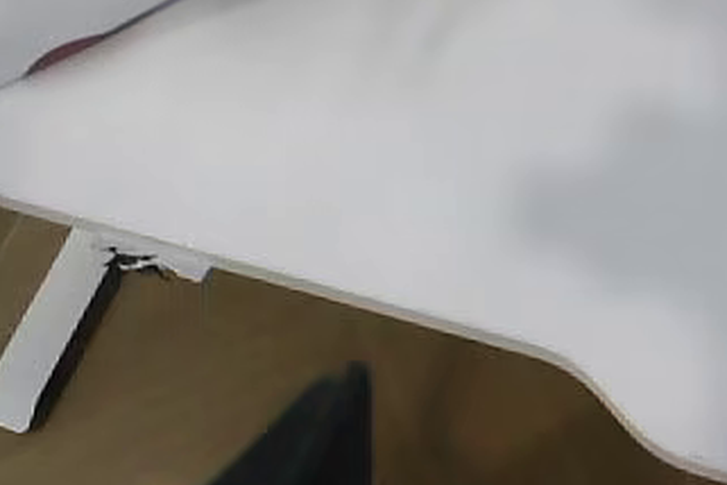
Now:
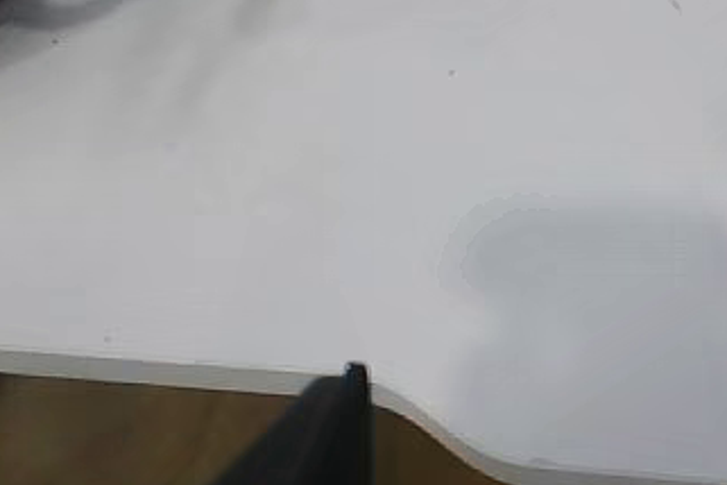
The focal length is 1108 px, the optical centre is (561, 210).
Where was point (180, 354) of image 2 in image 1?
[404, 302]
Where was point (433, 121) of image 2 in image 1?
[643, 113]
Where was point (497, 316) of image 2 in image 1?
[675, 318]
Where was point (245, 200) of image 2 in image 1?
[469, 165]
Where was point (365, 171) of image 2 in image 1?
[576, 153]
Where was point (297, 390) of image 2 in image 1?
[497, 348]
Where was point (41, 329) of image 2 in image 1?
[295, 258]
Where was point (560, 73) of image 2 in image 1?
out of view
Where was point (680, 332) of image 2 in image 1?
out of view
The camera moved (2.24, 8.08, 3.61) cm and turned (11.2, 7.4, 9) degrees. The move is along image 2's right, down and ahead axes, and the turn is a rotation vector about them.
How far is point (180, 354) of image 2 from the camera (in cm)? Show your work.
Same point in image 1: (404, 302)
Lens distortion: small
With the camera's turn undone = (404, 302) rotated by (-11.2, -7.4, -9) degrees = (281, 569)
Disparity in y = 569 - 354 = 215 px
Pixels from centre = 569 - 210 = 359 px
Depth = (focal length * move down - pixels from centre * move ahead) / disparity = (1108 * 8.08 - 359 * 3.61) / 215 = (8952.64 - 1295.99) / 215 = 7656.65 / 215 = 35.6 cm
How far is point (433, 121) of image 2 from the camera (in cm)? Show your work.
Same point in image 1: (643, 113)
Lens distortion: small
With the camera's turn undone = (643, 113) rotated by (-11.2, -7.4, -9) degrees = (501, 329)
Disparity in y = 329 - 121 = 208 px
Pixels from centre = 329 - 210 = 119 px
Depth = (focal length * move down - pixels from centre * move ahead) / disparity = (1108 * 8.08 - 119 * 3.61) / 208 = (8952.64 - 429.59) / 208 = 8523.05 / 208 = 41.0 cm
